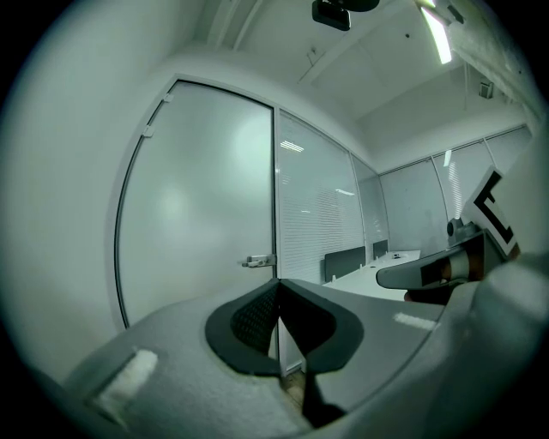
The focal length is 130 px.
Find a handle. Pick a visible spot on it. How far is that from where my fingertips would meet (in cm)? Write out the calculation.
Where the fingertips would meet: at (284, 276), depth ≈ 11.0 cm
Handle: at (258, 261), depth ≈ 69.3 cm
Ahead = object depth - fingertip depth = 69.3 - 11.0 = 58.3 cm
Right of the fingertips ≈ -10.3 cm
Down from the fingertips ≈ 18.9 cm
Distance = √(ahead² + right² + down²) = √(58.3² + (-10.3)² + 18.9²) = 62.1 cm
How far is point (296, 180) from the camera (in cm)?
93.8
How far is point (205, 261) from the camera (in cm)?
55.1
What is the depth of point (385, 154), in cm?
201.5
